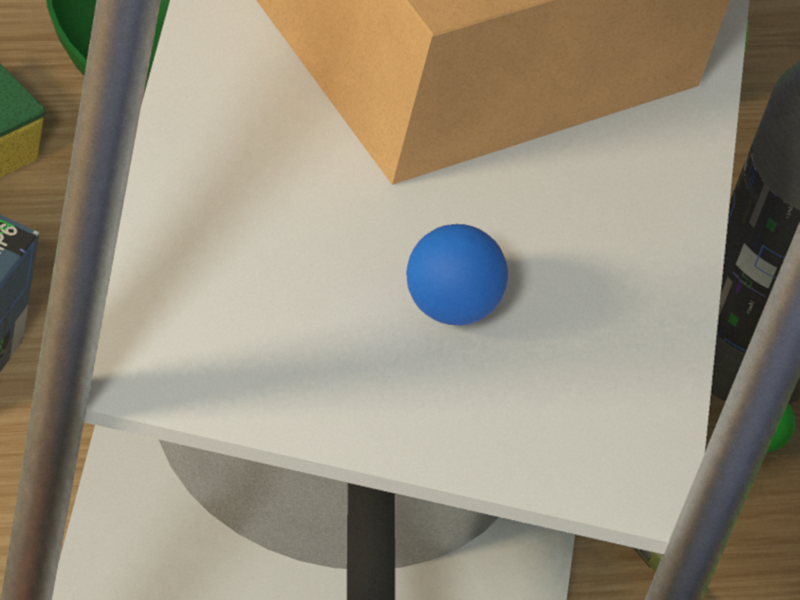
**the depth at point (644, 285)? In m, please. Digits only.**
1.3

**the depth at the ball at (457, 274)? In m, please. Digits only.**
1.3

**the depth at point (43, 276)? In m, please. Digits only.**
1.7

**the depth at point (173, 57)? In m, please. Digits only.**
1.4

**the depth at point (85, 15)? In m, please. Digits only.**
1.8

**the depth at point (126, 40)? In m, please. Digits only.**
1.1

